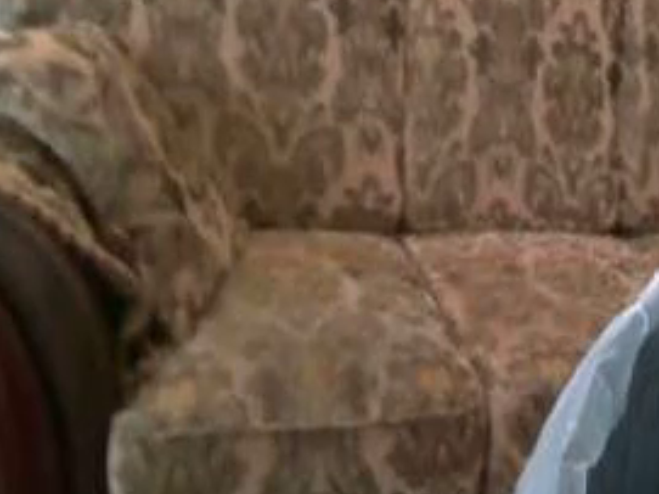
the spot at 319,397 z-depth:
118 cm.
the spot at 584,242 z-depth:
176 cm.
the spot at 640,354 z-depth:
21 cm.
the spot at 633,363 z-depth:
21 cm.
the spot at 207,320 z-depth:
131 cm.
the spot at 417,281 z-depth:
155 cm.
